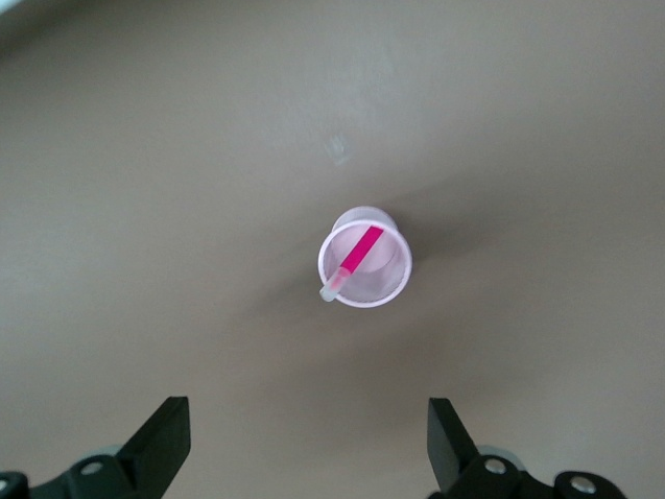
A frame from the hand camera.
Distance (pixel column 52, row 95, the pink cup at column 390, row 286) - 43.0 centimetres
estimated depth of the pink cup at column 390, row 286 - 41.7 centimetres
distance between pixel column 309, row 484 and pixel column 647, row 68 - 66.1 centimetres
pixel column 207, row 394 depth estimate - 55.2 centimetres
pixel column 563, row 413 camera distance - 52.6 centimetres
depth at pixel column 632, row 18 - 39.4 centimetres
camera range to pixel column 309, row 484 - 58.6 centimetres
